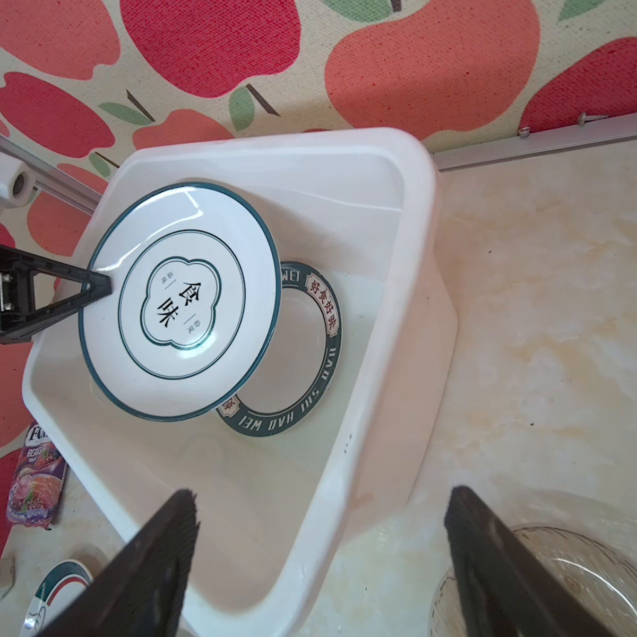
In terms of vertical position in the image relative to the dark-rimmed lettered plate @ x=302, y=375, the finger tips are further down.
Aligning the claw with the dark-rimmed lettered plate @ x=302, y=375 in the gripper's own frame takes 0.6 inches left and 5.3 inches down.
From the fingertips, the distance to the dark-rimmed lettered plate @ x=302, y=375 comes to 10.6 inches.
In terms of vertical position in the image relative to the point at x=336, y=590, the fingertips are further up.
